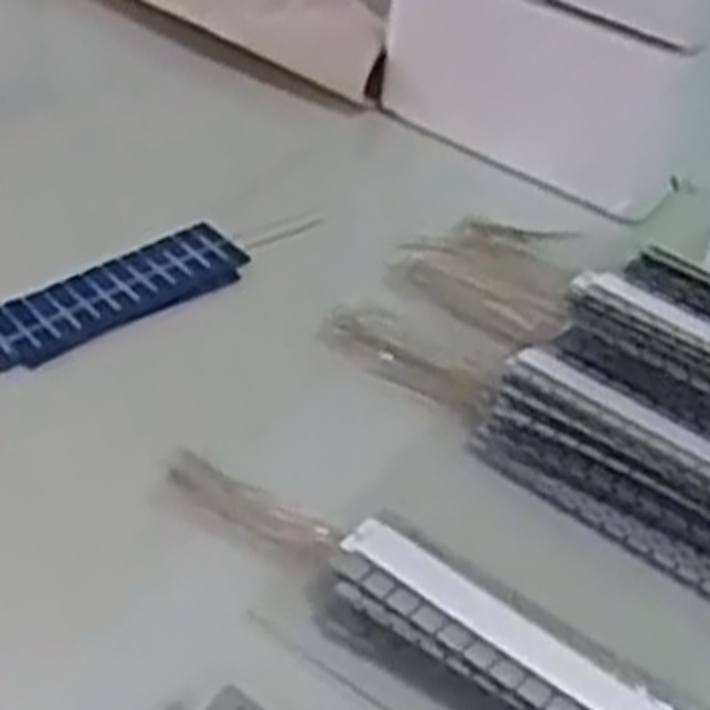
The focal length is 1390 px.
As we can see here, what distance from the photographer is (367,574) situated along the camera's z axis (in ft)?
1.66

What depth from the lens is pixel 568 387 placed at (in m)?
0.58

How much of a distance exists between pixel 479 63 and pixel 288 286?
190mm

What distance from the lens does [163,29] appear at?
2.716 feet

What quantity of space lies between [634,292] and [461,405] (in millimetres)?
95

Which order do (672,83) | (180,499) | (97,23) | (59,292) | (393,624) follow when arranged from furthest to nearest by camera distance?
(97,23), (672,83), (59,292), (180,499), (393,624)

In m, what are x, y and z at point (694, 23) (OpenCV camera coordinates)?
(0.170, -0.166, 0.688)

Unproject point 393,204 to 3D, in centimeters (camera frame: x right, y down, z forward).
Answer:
(2.0, -8.0, 73.1)

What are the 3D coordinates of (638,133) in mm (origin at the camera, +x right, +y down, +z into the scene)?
(150, -117, 734)

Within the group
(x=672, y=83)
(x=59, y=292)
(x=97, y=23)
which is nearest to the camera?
(x=59, y=292)

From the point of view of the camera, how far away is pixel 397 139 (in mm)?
786

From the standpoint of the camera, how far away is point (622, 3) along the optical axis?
27.97 inches

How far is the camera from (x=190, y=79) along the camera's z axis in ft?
2.59

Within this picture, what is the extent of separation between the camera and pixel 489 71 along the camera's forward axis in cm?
76.1

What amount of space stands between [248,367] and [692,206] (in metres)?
0.28

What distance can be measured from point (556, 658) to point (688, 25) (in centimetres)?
35.0

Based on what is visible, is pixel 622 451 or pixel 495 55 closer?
pixel 622 451

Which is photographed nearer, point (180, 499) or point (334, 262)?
point (180, 499)

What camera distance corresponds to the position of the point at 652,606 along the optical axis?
1.784 ft

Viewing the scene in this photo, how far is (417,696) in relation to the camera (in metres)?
0.48

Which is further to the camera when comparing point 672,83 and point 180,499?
point 672,83

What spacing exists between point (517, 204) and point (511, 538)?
22.5 centimetres

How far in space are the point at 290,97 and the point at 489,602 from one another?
38.9cm
